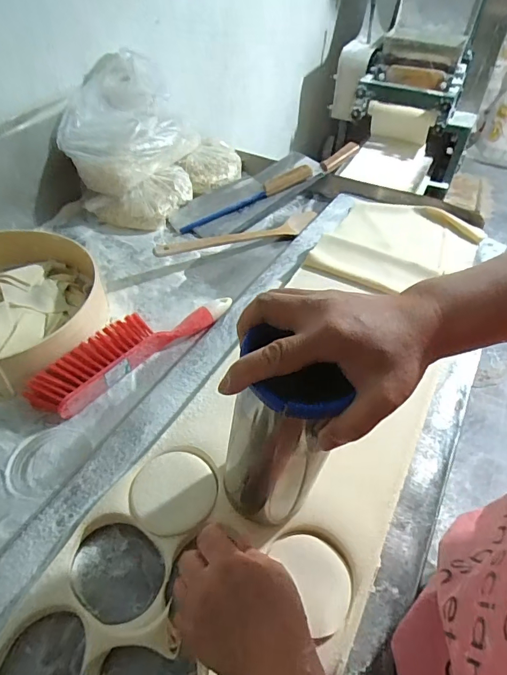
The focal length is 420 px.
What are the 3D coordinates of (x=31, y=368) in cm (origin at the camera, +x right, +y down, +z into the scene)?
(-28.6, 4.0, 54.7)

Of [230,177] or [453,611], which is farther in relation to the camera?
[230,177]

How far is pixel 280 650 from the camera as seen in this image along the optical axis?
277 mm

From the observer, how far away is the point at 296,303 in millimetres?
288

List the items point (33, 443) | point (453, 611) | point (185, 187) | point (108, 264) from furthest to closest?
point (185, 187) → point (108, 264) → point (33, 443) → point (453, 611)

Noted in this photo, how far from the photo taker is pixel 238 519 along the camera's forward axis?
41.7 centimetres

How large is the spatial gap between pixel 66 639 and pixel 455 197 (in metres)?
2.52

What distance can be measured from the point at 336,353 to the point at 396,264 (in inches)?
19.62

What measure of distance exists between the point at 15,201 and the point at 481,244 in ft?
2.80

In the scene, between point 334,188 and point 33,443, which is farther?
point 334,188

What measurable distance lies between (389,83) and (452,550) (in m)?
1.75

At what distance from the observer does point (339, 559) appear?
0.41 m

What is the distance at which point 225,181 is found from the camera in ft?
3.01

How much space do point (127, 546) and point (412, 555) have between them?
0.29 metres

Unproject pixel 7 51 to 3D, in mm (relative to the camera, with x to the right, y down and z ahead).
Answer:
(-420, -490, 726)

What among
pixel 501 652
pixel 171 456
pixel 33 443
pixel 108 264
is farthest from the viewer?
pixel 108 264

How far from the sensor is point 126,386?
0.58 metres

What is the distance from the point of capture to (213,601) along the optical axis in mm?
304

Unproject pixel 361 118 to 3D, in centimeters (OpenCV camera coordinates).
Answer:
(43.9, -89.7, 173.3)

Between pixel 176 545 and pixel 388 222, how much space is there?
2.292 ft

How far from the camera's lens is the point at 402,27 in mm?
1645

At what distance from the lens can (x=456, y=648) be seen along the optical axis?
0.768ft

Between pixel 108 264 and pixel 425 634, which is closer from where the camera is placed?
pixel 425 634
